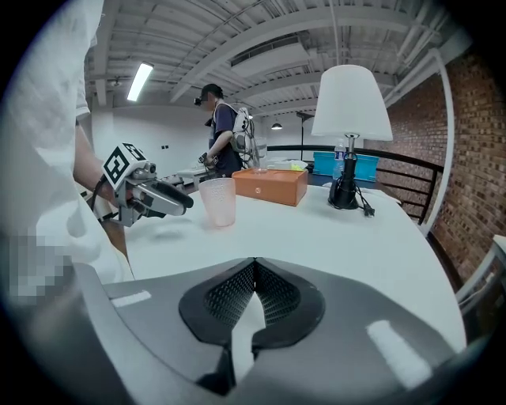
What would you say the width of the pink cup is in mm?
65
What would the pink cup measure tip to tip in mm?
122
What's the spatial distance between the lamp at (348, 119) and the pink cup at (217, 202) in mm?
308
